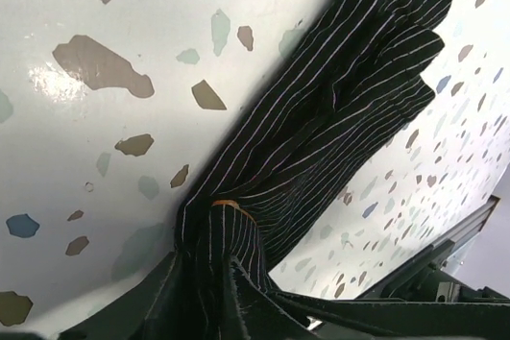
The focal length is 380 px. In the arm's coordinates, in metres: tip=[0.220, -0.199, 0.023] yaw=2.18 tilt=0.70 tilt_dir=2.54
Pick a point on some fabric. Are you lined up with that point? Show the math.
Fabric: at (348, 89)
Spot straight below the gripper: (202, 260)
Gap right in the image ≈ 0.086 m
Gap up in the image ≈ 0.050 m
Image right, in the arm's axes = (cos(yaw), sin(yaw)) = (cos(2.18), sin(2.18)) = (-0.572, 0.820)
Image up, in the arm's axes = (-sin(yaw), cos(yaw)) = (-0.820, -0.572)
Move = gap right × image right + gap up × image up = 0.086 × (-0.572, 0.820) + 0.050 × (-0.820, -0.572) = (-0.090, 0.042) m
Target = tip + move = (0.220, -0.199) + (-0.090, 0.042) = (0.130, -0.157) m
Distance to move = √((-0.090)² + 0.042²) = 0.099 m
Lined up (within 0.02 m)? 0.099 ≥ 0.02, so no
